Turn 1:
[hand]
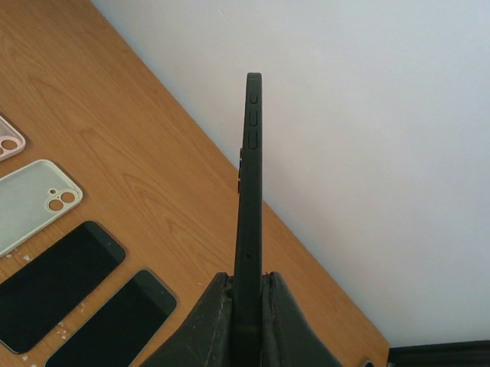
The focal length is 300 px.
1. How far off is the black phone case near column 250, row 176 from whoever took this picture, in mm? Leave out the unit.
105
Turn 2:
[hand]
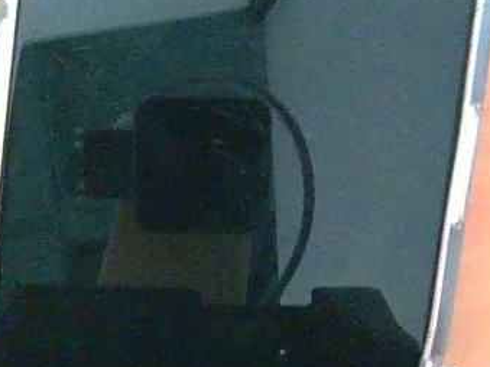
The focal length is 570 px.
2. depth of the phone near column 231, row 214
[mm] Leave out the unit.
83
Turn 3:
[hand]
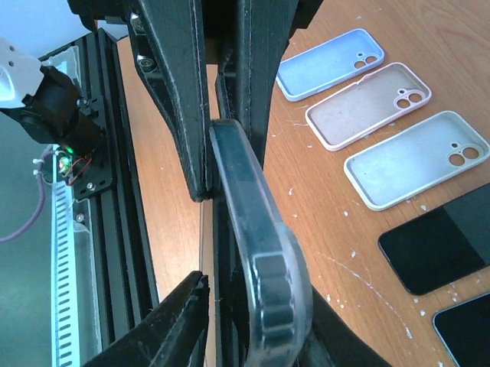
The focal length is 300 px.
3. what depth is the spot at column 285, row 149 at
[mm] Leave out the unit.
414
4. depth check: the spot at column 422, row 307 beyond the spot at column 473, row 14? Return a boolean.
False
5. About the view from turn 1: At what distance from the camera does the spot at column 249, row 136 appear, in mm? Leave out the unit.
117
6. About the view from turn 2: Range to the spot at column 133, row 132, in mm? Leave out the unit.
80
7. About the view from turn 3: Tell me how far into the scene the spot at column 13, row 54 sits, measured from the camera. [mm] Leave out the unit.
346
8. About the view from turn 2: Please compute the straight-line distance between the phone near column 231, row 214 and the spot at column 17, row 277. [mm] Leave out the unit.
33
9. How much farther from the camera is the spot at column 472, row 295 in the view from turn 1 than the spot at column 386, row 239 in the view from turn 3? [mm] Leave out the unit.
164
